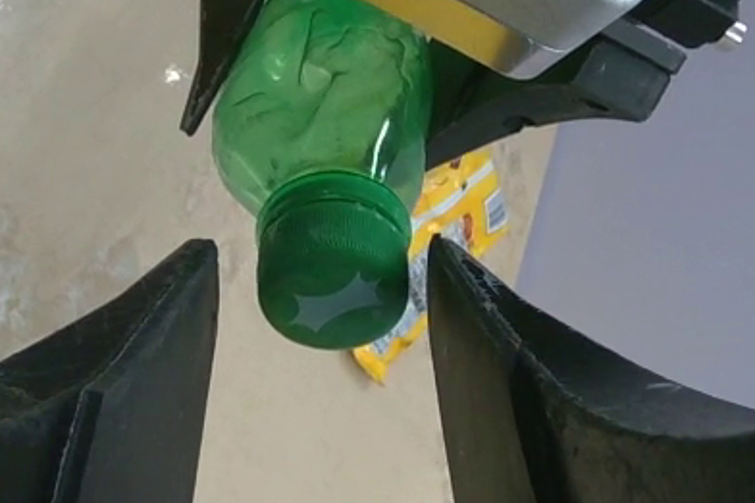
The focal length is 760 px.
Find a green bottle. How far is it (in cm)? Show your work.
Pixel: (322, 112)
Endpoints: (213, 134), (424, 161)
Size in pixels = √((424 − 213)² + (161 − 134)²) = 213 px
Physical size ≈ 5.3 cm
Distance from the camera = focal length × physical size / size in pixels = 760 × 5.3 / 213 = 18.9 cm
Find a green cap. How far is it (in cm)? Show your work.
Pixel: (332, 228)
Endpoints: (331, 348), (336, 173)
Size in pixels = √((336 − 331)² + (348 − 173)²) = 175 px
Physical size ≈ 3.5 cm
Distance from the camera = focal length × physical size / size in pixels = 760 × 3.5 / 175 = 15.2 cm
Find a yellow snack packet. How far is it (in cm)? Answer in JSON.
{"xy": [459, 209], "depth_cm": 68.4}
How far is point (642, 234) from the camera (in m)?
0.751
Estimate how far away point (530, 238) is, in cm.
82.8
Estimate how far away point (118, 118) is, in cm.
48.8
